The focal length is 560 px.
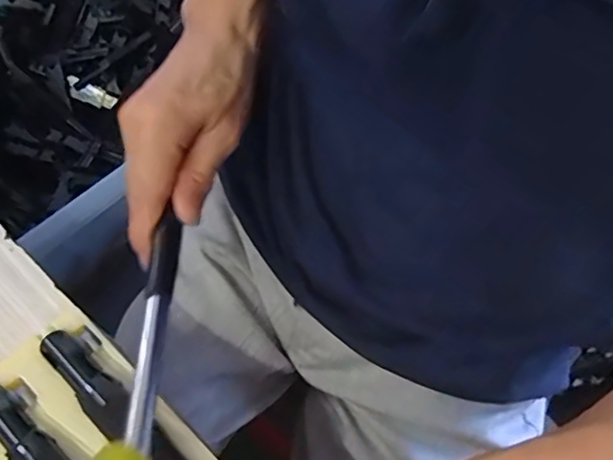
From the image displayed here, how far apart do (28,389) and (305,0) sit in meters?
0.256

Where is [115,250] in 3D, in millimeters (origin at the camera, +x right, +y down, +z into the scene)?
(-194, 23, 560)

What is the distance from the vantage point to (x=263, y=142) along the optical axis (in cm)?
39.7

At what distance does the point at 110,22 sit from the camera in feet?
2.300

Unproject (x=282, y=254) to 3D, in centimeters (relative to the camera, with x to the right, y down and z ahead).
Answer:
(-1.9, 2.0, 42.1)

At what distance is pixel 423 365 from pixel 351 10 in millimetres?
244

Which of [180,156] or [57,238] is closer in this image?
[180,156]

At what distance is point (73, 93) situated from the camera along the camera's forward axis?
0.691 m

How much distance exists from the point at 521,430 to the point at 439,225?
224mm

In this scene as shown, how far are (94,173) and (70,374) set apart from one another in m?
0.405

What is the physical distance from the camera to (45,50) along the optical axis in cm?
68.7

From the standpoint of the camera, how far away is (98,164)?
66.3cm

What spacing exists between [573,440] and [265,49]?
0.276m

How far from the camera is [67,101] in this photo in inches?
27.04

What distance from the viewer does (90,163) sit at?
0.660 m

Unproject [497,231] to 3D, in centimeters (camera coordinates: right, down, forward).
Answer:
(11.0, 0.3, 33.7)

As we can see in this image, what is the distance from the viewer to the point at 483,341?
0.384 metres

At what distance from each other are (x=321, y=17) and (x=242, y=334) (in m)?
0.231

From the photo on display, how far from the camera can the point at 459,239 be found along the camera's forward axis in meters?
0.347
